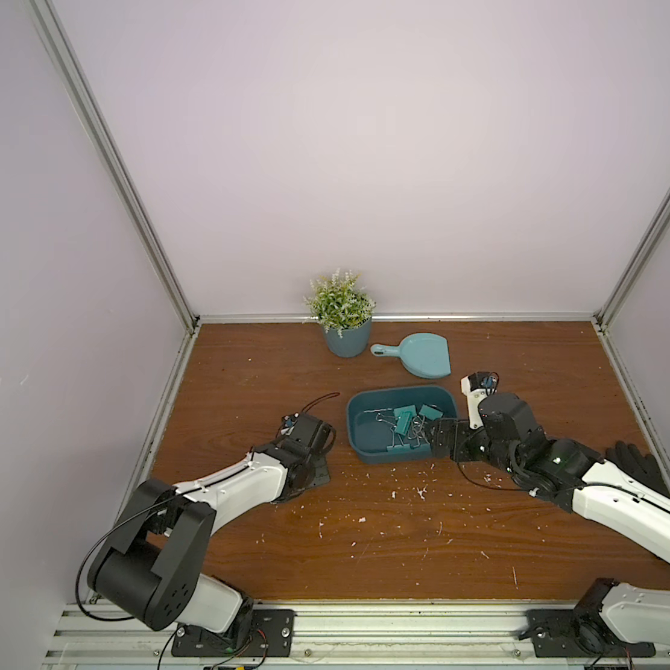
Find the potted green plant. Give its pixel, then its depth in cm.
(338, 301), 102.9 cm
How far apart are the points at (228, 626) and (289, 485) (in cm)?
21.5
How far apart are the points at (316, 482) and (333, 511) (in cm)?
9.4
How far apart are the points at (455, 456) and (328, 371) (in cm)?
50.9
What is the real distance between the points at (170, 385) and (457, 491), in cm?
78.1
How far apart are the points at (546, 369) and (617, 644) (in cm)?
62.6
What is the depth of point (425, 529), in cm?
86.2
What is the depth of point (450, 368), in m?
1.119
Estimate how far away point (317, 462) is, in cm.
84.7
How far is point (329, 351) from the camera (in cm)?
115.6
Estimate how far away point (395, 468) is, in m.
0.946
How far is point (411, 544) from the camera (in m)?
0.847
